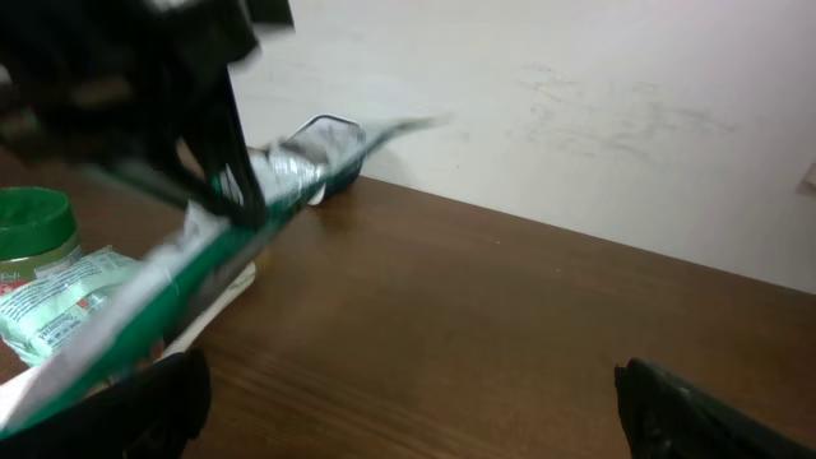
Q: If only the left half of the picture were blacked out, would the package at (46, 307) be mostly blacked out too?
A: yes
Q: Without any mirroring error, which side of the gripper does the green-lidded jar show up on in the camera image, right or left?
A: left
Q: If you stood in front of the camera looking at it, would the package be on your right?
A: yes
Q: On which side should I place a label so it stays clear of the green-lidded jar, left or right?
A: right
